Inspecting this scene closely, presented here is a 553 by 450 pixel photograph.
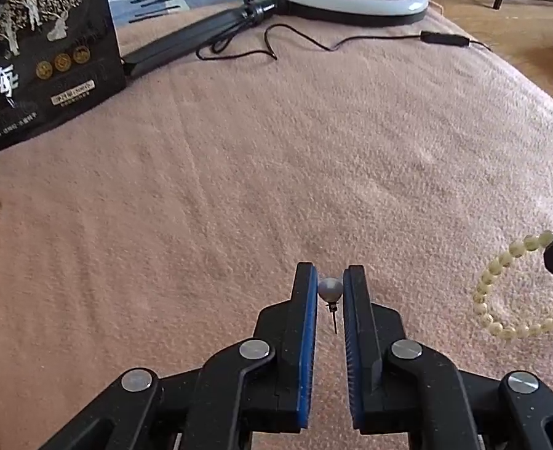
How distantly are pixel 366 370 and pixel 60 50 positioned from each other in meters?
0.352

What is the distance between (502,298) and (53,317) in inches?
11.38

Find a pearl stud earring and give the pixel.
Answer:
(330, 291)

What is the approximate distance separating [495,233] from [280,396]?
0.770 feet

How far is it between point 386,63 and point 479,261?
0.832 ft

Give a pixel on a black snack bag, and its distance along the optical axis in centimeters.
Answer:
(12, 56), 26.2 centimeters

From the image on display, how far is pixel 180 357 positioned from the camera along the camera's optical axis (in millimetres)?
198

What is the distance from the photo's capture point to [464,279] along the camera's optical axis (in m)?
0.224

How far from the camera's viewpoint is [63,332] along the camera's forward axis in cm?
20.2

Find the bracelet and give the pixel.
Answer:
(504, 302)

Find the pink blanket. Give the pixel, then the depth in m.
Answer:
[264,160], 0.285 m

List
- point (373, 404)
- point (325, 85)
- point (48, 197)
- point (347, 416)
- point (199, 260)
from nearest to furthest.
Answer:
point (373, 404) → point (347, 416) → point (199, 260) → point (48, 197) → point (325, 85)

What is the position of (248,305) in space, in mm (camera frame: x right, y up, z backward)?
(-17, -47, -218)

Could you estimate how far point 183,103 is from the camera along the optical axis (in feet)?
1.077

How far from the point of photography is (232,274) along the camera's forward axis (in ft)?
0.754

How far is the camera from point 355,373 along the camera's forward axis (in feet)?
0.264

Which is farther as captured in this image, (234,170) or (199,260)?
(234,170)

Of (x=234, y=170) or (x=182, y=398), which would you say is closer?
(x=182, y=398)

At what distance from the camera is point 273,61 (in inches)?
14.62

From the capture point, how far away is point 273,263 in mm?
235

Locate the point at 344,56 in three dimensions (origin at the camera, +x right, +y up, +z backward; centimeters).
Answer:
(7.2, 18.3, -38.0)
